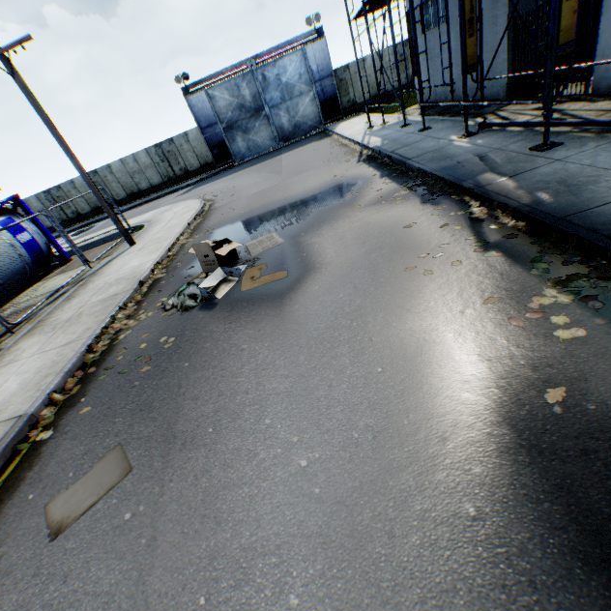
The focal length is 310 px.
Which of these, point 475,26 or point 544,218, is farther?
point 475,26

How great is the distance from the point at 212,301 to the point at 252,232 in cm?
344

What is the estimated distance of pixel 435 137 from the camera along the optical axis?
9.81 meters

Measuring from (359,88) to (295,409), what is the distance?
28986mm

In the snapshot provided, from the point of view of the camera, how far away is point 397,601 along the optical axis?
179 cm

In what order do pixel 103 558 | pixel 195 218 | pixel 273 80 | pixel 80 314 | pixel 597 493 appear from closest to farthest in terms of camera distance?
pixel 597 493
pixel 103 558
pixel 80 314
pixel 195 218
pixel 273 80

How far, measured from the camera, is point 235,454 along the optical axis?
297 cm

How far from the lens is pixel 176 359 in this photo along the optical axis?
4700 millimetres

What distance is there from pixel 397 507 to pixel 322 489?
58 centimetres

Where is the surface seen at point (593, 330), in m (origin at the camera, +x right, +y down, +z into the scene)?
(2.59, 0.22, 2.79)

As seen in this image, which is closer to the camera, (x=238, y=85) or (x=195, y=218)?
(x=195, y=218)

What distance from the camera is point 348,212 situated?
24.5 feet

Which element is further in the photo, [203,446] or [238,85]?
[238,85]

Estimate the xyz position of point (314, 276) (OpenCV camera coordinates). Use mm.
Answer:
(159, -515, 5396)

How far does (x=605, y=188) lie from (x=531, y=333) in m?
2.96

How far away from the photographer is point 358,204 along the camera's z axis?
770 cm

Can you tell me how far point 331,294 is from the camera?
15.5ft

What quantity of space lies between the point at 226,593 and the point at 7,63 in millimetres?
13692

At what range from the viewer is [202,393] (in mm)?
3850

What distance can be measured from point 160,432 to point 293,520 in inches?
78.3

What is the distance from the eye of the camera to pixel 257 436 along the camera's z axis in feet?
10.0

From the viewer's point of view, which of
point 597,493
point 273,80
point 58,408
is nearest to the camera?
point 597,493

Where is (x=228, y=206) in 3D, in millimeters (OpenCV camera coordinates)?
(-3223, -4153, 12973)
